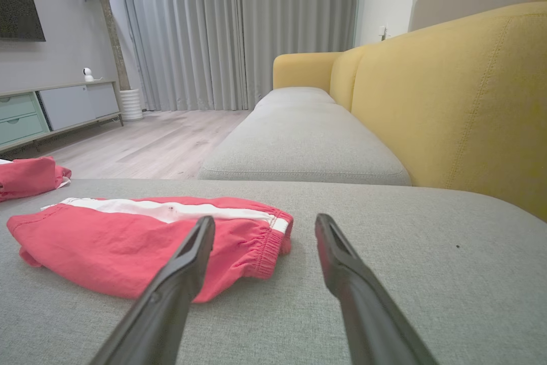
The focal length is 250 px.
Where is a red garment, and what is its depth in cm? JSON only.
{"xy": [139, 243], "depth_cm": 24.2}
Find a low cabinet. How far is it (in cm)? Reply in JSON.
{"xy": [13, 116], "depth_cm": 172.7}
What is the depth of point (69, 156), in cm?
192.3
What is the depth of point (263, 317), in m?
0.204
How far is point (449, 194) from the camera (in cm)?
41.4
